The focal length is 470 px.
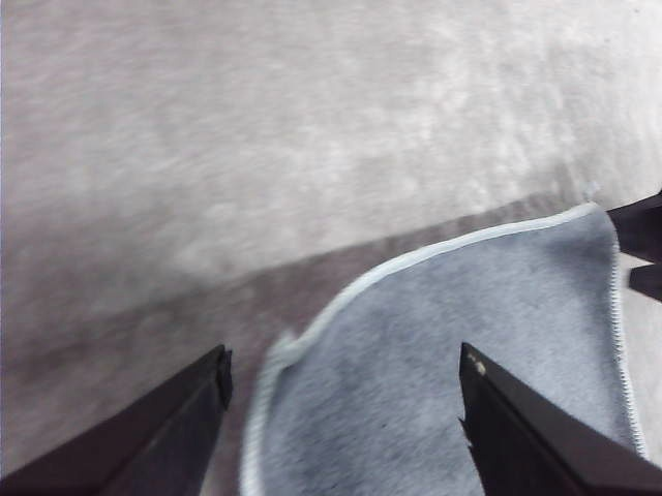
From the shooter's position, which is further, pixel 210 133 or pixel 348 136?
pixel 348 136

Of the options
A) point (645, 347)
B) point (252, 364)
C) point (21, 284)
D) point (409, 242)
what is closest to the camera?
point (21, 284)

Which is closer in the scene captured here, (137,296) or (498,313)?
(137,296)

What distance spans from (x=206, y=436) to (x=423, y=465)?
0.11 m

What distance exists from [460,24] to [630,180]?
20.0cm

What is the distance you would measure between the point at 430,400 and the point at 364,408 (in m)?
0.04

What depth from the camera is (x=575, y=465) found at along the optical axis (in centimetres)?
7.5

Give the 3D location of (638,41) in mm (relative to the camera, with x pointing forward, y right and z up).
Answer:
(413, 258, 181)

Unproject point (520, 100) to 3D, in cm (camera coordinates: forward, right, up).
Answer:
(27.5, 10.3, 8.5)

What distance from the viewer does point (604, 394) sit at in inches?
11.08

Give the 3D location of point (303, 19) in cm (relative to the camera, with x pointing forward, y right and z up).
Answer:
(18.3, -1.6, 8.9)

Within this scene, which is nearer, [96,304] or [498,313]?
[96,304]

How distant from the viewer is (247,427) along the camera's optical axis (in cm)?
14.5

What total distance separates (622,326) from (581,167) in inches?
4.23

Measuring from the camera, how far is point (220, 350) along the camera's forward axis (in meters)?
0.12

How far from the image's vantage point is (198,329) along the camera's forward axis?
140 millimetres

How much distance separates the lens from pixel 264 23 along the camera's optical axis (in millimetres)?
171

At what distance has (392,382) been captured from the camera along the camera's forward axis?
183 mm

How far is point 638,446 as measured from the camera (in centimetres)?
29.3

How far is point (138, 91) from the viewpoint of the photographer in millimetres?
140

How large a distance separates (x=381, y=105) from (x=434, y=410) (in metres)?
0.13

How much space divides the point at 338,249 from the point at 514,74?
0.569 ft

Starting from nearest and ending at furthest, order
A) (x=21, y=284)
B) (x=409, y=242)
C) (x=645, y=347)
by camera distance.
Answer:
1. (x=21, y=284)
2. (x=409, y=242)
3. (x=645, y=347)
